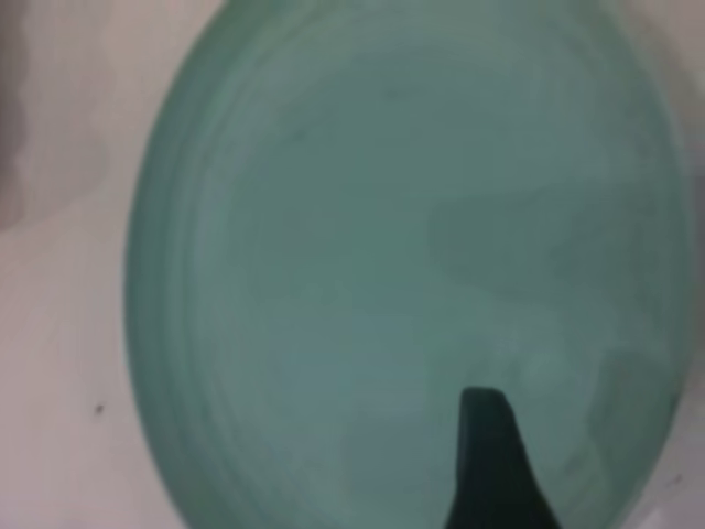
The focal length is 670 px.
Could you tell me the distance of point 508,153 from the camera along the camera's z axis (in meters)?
0.18

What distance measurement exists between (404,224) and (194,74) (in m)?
0.11

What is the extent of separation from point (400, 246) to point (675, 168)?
0.259 feet

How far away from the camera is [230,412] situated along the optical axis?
25.1 cm

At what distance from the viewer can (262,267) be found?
0.804 feet

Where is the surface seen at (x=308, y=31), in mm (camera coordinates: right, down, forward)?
(-13, -82, 232)

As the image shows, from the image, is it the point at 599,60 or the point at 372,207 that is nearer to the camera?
the point at 599,60

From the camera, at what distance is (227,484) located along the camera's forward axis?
0.25 metres

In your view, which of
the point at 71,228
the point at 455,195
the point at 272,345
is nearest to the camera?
the point at 455,195

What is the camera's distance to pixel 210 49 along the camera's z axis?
0.830 feet

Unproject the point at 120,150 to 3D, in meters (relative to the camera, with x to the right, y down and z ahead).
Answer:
(-0.105, -0.056, 0.313)

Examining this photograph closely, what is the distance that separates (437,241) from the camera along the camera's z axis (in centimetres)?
19.7

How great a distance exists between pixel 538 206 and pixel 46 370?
0.28 metres

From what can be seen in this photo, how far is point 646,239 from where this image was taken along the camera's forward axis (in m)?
0.16

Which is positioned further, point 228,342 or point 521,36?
point 228,342

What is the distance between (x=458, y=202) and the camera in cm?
19.3

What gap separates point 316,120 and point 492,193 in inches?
2.89

